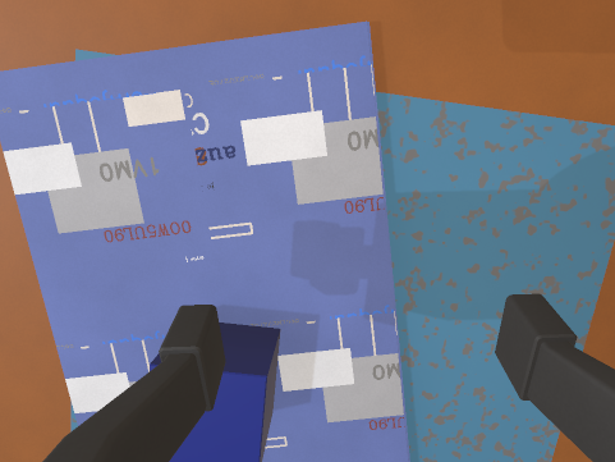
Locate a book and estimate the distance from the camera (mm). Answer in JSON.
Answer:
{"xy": [234, 229], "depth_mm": 167}

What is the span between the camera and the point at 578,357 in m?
0.087

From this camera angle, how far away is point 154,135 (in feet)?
0.530

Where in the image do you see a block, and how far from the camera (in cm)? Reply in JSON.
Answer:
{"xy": [235, 406], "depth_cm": 13.8}

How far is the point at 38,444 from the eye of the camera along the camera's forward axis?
205 mm

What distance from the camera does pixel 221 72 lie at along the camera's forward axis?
0.156m

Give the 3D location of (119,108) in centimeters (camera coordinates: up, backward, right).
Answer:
(4.6, -16.1, -7.0)

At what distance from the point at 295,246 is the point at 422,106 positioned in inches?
2.96

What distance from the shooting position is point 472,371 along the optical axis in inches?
7.33

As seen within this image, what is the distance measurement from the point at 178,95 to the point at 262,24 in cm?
4.3

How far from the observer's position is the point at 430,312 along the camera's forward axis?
18.2 centimetres

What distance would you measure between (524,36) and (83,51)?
173mm

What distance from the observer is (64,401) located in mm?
200

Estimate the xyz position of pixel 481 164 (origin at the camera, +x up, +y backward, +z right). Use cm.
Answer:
(2.7, -17.0, 7.1)

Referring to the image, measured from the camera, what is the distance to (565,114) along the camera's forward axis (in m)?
0.165
